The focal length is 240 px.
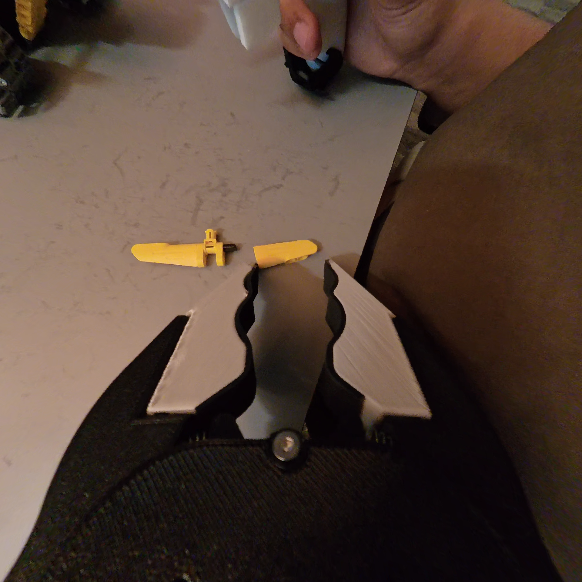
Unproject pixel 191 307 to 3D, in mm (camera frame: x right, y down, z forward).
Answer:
(-60, 10, 148)

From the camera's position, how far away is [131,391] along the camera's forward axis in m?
0.067

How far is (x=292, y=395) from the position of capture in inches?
5.45

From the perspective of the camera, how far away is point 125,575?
3.7 cm

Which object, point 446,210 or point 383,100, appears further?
point 383,100

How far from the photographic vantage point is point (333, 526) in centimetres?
4.1

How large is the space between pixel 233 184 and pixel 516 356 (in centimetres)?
17.3

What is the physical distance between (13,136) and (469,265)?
0.960 feet

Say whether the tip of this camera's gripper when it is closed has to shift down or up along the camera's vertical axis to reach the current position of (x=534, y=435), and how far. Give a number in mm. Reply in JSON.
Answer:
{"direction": "down", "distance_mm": 60}

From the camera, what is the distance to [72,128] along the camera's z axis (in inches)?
6.89

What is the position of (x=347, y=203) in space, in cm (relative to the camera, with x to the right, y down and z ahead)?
(4.0, -6.1, 17.1)

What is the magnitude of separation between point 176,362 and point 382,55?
0.234m

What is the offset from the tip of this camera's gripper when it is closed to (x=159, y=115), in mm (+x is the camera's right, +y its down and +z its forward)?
(-98, -116, 29)

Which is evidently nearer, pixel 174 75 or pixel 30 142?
pixel 30 142

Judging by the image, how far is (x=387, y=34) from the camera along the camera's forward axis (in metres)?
0.154

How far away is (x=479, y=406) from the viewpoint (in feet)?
0.296

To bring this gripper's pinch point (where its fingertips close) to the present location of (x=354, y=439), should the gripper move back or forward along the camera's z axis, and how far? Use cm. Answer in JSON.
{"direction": "back", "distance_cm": 9.6}

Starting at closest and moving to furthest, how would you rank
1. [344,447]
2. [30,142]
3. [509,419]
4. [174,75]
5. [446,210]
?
[344,447] → [509,419] → [446,210] → [30,142] → [174,75]

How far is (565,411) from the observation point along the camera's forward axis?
0.064m

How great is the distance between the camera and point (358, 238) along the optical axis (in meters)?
0.164

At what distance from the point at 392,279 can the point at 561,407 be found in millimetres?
88

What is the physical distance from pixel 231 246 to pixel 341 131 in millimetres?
125

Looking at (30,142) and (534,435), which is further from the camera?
(30,142)

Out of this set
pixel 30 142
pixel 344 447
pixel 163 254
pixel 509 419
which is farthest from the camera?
pixel 30 142

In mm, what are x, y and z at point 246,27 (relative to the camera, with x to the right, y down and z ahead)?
(-20, -121, 112)

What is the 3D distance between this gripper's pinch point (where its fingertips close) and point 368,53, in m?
0.166

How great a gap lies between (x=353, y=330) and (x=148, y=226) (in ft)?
0.482
